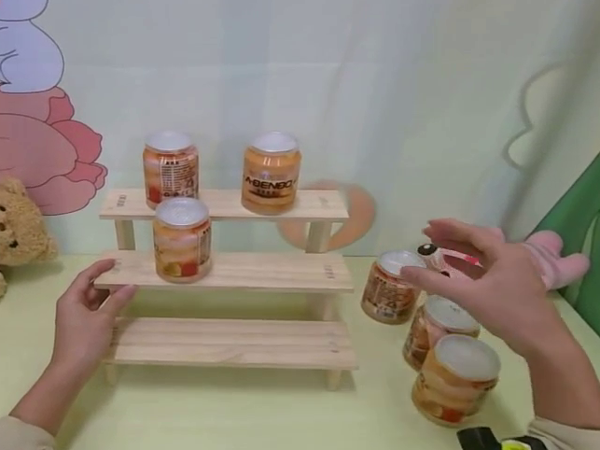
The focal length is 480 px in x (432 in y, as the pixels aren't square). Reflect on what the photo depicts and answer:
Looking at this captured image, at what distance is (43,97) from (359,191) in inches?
18.09

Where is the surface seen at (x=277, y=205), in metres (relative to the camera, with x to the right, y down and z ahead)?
(-0.026, -0.025, 0.572)

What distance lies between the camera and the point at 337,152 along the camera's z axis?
677mm

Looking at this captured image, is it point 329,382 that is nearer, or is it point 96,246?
point 329,382

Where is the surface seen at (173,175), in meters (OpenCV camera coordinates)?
(-0.140, -0.061, 0.524)

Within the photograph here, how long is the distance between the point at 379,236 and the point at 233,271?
0.28 meters

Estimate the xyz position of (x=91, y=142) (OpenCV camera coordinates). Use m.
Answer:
(-0.277, -0.123, 0.604)

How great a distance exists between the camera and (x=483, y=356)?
0.54 metres

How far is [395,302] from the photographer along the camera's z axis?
665mm

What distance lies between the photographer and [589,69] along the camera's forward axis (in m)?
0.66

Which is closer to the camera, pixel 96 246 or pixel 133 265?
pixel 133 265

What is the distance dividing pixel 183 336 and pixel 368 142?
372 millimetres

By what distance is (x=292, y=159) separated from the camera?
0.55 meters

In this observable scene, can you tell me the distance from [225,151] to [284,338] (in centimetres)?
27.9

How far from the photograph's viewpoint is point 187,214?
51.1 cm

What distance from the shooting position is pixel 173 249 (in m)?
0.50

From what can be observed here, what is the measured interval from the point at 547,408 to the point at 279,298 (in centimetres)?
31.6

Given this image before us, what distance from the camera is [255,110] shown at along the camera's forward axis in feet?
2.01

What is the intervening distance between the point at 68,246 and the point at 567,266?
0.72 meters

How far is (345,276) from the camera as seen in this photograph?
59.1 cm
